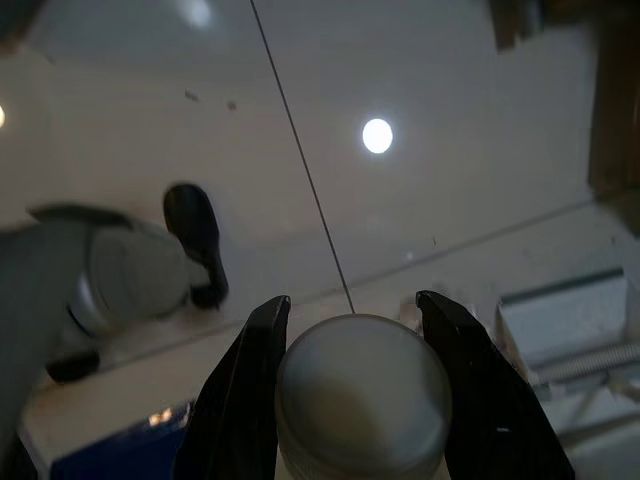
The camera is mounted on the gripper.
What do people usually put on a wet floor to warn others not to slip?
A wet floor sign
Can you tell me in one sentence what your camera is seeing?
I'm looking down at a shiny pale tiled floor while black gripper fingers hold a pale, round-topped object, with a person's leg and dark shoe at the left.
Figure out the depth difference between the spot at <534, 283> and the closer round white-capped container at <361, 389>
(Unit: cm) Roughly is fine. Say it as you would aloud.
Fifty-two centimetres.
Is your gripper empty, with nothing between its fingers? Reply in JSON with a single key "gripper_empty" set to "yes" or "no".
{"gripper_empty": "no"}
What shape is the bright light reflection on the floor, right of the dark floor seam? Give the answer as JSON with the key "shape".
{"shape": "round"}
